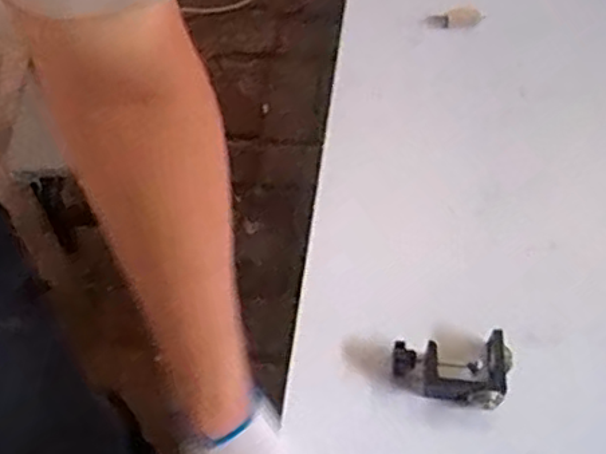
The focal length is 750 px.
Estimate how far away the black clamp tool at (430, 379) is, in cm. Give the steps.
Opposite edges: (392, 377), (512, 363)
Real size across the line of sight ≈ 13.3 cm
Apparent size = sqrt((512 - 392)^2 + (377 - 363)^2) = 121 px
Depth = focal length * real size / apparent size = 750 * 13.3 / 121 = 82.4 cm
